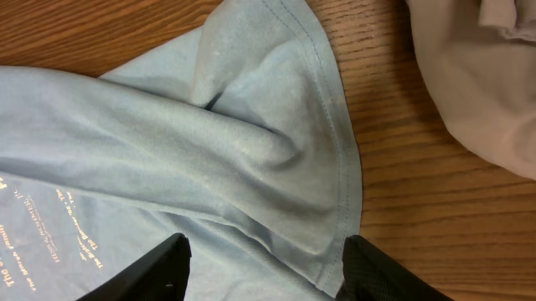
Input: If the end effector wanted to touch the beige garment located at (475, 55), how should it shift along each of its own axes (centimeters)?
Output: right: 7.8, up: 6.1, forward: 3.4
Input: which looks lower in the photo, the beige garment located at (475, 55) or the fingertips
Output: the fingertips
